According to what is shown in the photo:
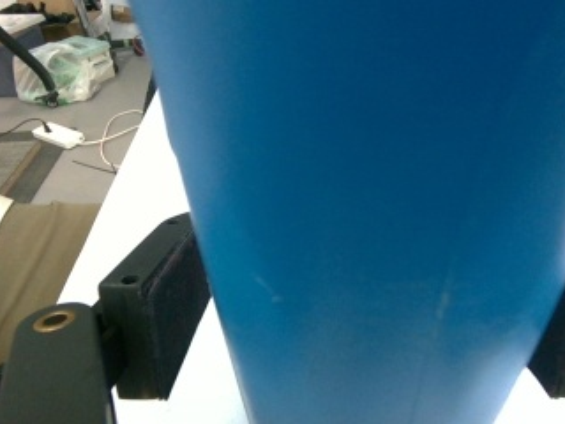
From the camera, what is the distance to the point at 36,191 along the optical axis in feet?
4.311

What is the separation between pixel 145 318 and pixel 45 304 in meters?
0.308

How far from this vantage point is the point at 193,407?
0.489 ft

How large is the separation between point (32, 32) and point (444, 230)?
7.745 feet

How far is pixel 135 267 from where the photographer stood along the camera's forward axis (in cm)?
7.6

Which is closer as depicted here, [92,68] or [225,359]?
[225,359]

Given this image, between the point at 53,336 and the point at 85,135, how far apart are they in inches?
68.36

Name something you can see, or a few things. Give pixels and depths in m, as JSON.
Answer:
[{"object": "bottle", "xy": [392, 159], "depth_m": 0.035}]

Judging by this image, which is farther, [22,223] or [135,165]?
[22,223]

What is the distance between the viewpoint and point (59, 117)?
1.714 meters

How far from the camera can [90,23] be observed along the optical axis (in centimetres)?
211.5

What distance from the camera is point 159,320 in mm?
73

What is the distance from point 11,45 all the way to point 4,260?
169.2 cm

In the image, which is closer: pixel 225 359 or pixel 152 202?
pixel 225 359

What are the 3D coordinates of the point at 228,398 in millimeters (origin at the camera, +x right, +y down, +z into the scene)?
(-21, 73, 151)

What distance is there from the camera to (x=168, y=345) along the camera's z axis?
77 millimetres

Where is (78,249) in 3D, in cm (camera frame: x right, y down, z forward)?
(-17.8, 3.3, 34.7)

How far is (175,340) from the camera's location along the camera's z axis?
0.263 feet
